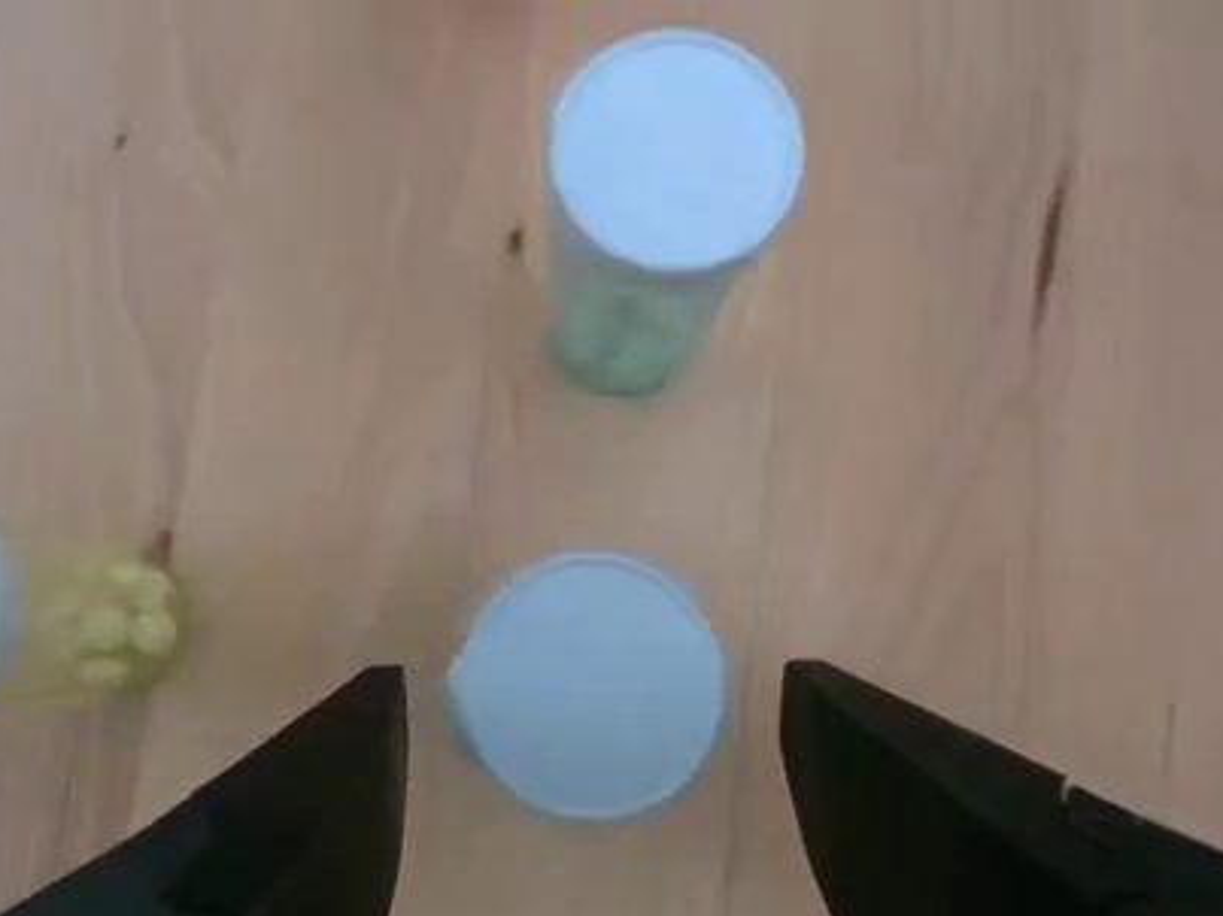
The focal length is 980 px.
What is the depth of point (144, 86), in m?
0.165
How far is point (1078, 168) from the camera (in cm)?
16.1
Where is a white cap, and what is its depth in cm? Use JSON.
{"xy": [587, 671], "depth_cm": 9.1}
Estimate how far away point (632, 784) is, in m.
0.090
